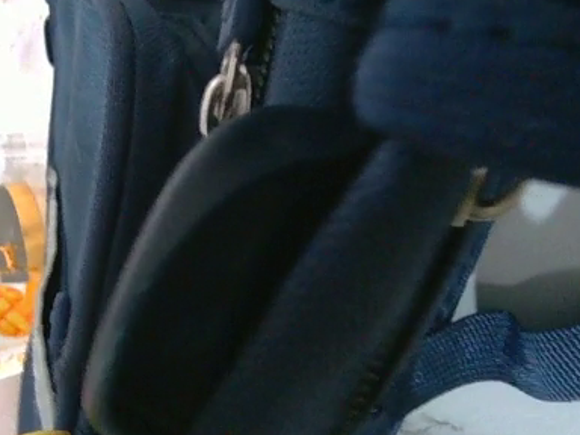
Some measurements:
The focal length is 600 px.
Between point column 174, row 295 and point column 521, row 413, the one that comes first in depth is point column 174, row 295.
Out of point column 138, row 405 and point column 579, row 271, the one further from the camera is point column 579, row 271.
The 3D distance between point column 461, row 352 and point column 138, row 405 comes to 4.6 in.
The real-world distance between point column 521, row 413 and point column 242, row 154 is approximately 5.0 in.
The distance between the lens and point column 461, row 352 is 6.6 in.
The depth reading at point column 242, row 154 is 2.8 in.
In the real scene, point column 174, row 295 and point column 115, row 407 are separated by 0.6 in, point to point.
